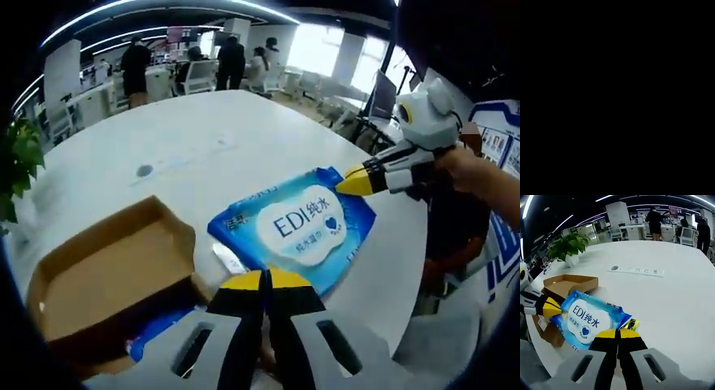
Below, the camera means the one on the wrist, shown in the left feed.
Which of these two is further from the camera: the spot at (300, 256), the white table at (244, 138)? white table at (244, 138)
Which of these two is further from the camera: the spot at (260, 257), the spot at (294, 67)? spot at (294, 67)
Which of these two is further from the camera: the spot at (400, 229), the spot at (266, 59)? spot at (266, 59)
